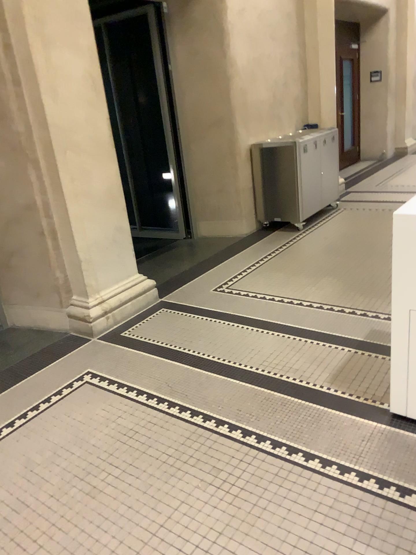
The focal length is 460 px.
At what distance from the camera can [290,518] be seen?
173cm

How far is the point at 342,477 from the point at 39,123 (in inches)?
105

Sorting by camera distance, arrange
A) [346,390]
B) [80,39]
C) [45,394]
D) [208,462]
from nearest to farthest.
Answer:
[208,462] < [346,390] < [45,394] < [80,39]

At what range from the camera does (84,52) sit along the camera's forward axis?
10.2ft

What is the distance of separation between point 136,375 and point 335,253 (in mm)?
2377

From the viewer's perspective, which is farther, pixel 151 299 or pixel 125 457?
pixel 151 299

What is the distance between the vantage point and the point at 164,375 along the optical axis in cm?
277

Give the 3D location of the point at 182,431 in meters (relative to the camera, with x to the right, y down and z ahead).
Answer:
(-0.12, 0.79, 2.26)

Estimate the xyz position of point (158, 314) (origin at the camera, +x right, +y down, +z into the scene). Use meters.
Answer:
(-0.38, 0.33, 3.57)

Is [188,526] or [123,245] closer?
[188,526]

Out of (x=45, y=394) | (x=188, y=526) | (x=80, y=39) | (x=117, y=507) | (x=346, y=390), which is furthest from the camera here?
(x=80, y=39)

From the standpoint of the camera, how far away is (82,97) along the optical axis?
315cm

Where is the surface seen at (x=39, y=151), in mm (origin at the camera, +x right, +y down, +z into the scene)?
(-1117, -795, 3057)

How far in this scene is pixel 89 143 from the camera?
325 centimetres

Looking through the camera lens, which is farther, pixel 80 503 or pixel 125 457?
pixel 125 457

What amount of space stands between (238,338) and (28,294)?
5.51 ft

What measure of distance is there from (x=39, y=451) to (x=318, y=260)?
288cm

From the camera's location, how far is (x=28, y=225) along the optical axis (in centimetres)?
330

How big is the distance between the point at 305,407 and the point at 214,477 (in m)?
0.61

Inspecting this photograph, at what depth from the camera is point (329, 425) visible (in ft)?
7.08

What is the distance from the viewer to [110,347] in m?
3.18

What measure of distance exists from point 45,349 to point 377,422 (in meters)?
2.27

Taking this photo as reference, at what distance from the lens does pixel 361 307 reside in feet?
10.5
